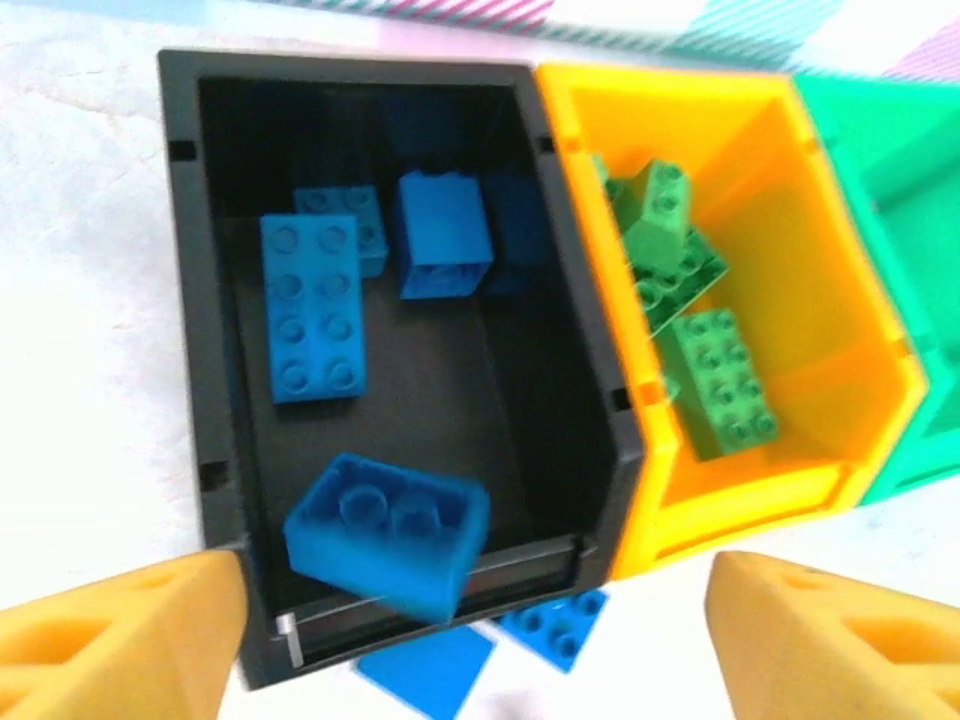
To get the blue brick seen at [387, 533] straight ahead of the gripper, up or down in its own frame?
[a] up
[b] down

[b]

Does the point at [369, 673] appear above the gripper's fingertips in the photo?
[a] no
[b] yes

[a]

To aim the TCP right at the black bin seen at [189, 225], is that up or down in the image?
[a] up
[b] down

[a]

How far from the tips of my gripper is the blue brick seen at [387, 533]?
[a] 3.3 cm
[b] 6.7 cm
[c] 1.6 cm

[b]

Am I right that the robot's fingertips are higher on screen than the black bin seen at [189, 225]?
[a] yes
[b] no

[b]

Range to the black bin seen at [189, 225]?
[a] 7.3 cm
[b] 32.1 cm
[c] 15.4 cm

[c]

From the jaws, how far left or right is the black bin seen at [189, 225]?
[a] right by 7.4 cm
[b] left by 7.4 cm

[b]

